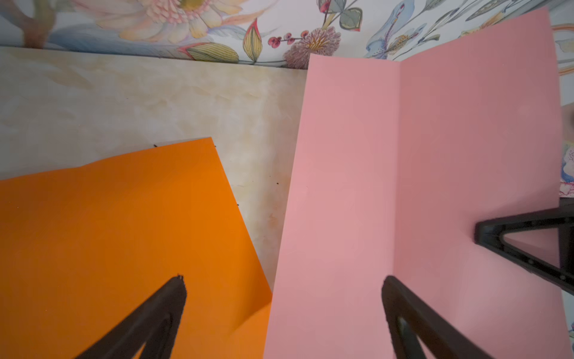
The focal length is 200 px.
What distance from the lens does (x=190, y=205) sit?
18.6cm

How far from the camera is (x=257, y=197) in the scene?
0.22m

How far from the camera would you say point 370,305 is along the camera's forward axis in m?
0.18

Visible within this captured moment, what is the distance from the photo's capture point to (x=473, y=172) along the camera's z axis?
0.16m

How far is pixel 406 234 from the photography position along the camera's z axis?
18.7 cm

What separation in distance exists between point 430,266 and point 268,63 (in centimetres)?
29.0

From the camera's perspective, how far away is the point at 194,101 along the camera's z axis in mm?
213

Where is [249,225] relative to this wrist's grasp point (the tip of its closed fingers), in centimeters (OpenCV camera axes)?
(-3.6, -0.1, 11.5)

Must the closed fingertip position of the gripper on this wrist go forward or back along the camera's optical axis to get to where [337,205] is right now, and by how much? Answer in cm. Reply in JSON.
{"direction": "forward", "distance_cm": 9.0}

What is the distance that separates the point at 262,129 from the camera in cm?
24.8

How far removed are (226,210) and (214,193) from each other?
19 millimetres

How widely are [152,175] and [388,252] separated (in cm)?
22.5

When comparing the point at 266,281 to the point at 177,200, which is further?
the point at 266,281

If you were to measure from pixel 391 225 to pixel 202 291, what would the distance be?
7.15 inches

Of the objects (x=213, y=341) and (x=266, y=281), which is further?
(x=266, y=281)

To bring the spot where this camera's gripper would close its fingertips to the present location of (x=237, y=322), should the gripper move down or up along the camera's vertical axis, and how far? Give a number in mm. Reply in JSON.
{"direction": "down", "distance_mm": 75}

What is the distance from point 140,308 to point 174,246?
0.353 ft

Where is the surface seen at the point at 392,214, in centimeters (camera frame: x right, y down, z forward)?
(10.5, 3.6, 19.5)

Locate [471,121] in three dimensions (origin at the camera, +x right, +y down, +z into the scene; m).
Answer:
(0.156, -0.042, 0.167)

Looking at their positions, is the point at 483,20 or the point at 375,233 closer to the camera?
the point at 375,233

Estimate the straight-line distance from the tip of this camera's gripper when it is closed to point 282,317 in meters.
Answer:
0.09

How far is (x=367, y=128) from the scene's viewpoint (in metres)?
0.20

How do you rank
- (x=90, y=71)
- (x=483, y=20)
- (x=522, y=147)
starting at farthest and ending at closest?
1. (x=483, y=20)
2. (x=90, y=71)
3. (x=522, y=147)

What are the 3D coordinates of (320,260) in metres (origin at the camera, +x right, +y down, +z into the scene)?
(0.031, 0.069, 0.175)

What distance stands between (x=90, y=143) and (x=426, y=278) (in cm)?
29.5

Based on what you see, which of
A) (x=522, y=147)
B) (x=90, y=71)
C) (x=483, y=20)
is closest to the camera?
(x=522, y=147)

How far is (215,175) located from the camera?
0.20 metres
